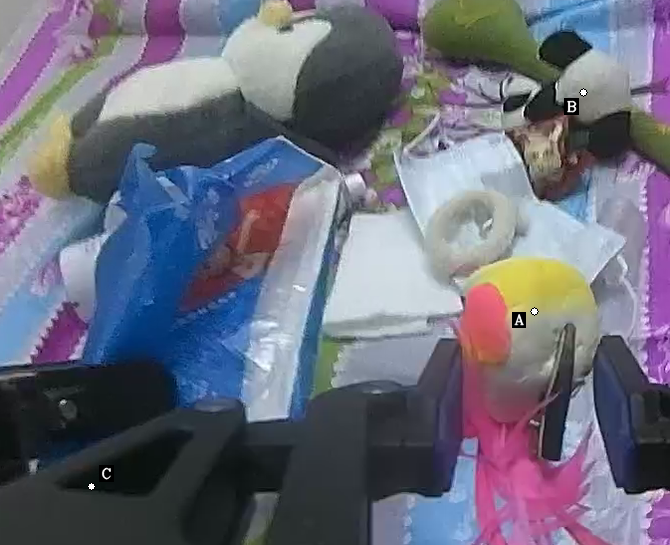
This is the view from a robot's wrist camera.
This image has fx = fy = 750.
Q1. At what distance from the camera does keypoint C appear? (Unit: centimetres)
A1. 8.6 centimeters

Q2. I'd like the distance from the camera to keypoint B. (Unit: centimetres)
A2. 49.6 centimeters

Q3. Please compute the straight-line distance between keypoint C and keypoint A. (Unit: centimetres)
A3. 9.4 centimeters

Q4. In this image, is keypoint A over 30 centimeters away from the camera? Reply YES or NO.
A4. NO

